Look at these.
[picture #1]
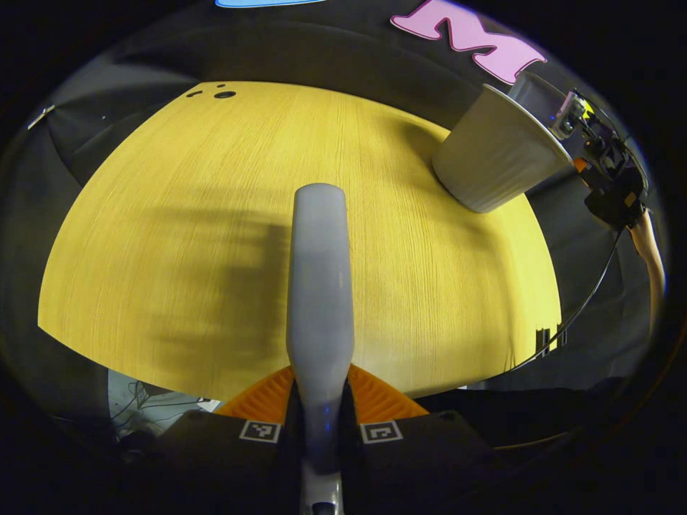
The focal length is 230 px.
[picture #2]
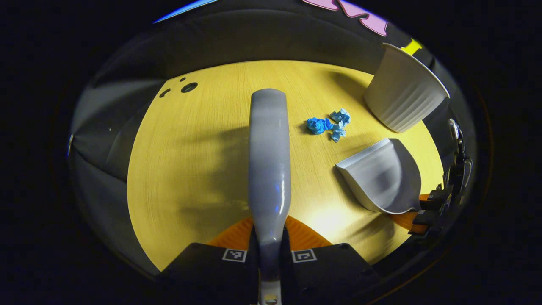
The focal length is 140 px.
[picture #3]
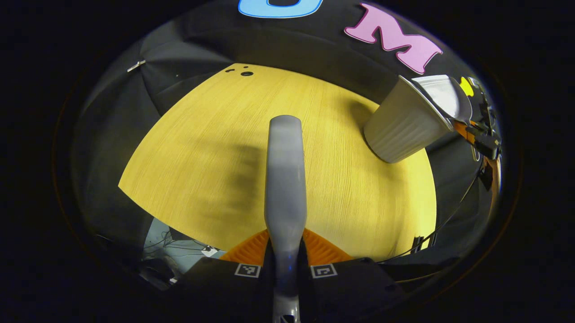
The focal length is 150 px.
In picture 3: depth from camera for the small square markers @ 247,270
0.060 m
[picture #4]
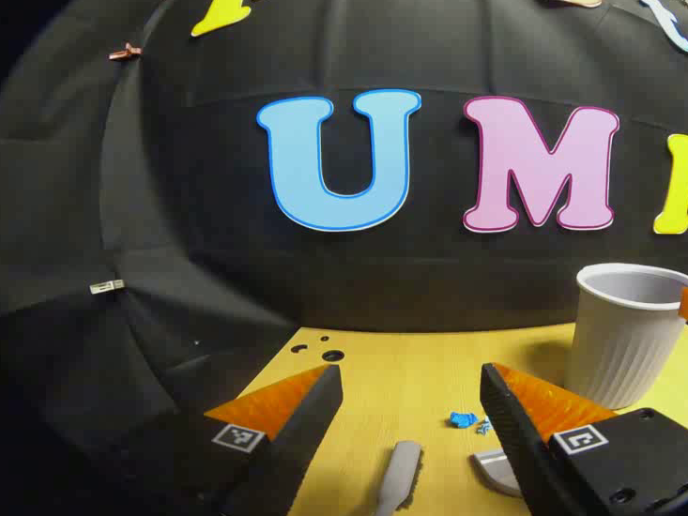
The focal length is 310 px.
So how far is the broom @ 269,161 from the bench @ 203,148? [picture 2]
0.158 m
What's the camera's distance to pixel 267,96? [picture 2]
0.126 m
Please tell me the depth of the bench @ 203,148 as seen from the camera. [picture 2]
0.217 m
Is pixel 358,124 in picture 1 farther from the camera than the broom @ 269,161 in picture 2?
yes
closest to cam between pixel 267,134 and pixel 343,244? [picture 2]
pixel 343,244
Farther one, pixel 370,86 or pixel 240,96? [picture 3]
pixel 370,86
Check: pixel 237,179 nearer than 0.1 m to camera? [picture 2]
no
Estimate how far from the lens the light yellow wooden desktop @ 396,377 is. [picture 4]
0.569 m
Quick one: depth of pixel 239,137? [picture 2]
0.229 m
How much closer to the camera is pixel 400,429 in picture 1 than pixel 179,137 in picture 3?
0.223 m
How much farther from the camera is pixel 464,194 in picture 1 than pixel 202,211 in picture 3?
0.136 m
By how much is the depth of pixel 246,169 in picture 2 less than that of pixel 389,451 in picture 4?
0.164 m
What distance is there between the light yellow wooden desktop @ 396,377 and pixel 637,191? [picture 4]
0.722 m
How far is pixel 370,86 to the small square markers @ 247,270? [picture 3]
0.712 m
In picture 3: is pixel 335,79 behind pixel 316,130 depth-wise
yes
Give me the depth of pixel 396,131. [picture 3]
0.271 m
